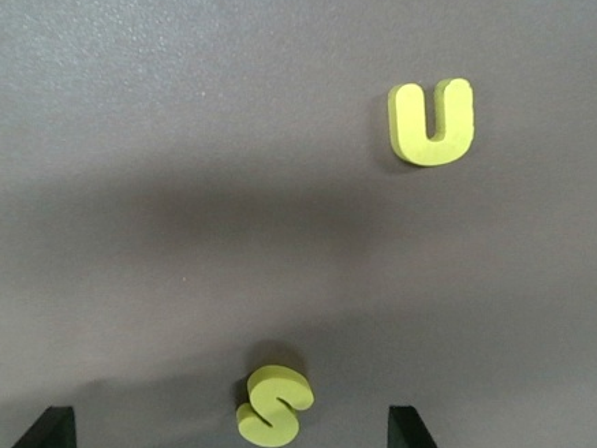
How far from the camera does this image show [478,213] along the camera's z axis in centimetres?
17.0

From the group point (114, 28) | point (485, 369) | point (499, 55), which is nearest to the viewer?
point (114, 28)

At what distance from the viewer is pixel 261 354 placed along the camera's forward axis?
0.168 metres

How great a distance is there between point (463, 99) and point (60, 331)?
0.448 ft

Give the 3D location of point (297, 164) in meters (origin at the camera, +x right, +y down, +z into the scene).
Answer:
(-0.001, -0.018, 0.157)

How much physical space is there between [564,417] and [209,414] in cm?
12.5

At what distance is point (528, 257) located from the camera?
17.7 cm

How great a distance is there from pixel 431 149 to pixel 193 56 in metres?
0.073

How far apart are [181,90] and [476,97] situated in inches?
3.45

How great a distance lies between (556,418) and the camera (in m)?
0.192

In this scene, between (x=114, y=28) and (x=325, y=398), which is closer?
(x=114, y=28)

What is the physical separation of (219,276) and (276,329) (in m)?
0.025

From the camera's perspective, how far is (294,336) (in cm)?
16.8

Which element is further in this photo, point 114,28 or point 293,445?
point 293,445

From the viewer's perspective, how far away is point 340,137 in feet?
0.516

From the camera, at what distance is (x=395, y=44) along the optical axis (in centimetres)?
15.4

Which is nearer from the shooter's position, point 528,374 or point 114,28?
point 114,28

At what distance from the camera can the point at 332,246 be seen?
164 mm

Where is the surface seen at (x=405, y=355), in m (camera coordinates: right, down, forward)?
(0.035, 0.043, 0.177)

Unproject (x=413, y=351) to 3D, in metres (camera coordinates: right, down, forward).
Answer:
(0.037, 0.042, 0.177)

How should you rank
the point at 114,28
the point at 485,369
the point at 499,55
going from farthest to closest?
the point at 485,369 > the point at 499,55 > the point at 114,28

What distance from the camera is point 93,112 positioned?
0.470ft

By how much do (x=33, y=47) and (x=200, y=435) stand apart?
12.7 cm
